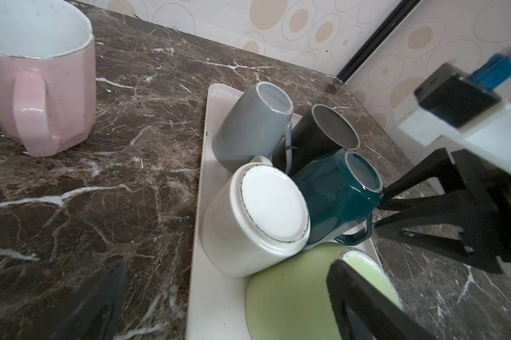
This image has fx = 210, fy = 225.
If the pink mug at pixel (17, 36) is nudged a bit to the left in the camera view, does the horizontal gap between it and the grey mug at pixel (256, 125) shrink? no
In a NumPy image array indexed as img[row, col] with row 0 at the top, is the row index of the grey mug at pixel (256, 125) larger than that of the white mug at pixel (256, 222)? no
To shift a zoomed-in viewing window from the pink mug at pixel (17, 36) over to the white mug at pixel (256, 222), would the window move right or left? right
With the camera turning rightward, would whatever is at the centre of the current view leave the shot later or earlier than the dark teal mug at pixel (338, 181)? earlier
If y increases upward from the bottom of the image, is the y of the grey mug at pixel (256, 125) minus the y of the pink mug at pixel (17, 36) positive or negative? negative
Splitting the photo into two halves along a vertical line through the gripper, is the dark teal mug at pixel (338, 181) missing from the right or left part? left
